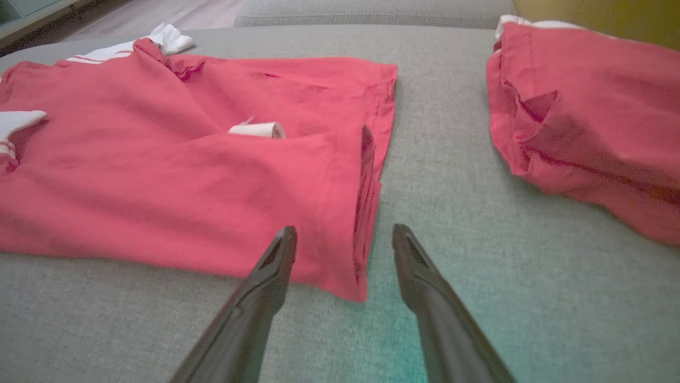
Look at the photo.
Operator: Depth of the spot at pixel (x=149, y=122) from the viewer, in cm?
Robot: That's 19.2cm.
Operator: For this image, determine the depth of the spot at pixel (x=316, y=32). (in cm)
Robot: Somewhere near 29.3cm.
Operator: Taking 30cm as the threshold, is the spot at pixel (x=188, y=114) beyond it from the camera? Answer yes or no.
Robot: No.
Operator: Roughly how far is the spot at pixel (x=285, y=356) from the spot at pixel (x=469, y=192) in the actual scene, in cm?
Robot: About 12.8cm apart.
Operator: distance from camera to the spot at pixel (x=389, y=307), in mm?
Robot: That's 121mm.
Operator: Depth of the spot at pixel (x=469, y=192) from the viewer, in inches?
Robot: 5.9in, roughly.
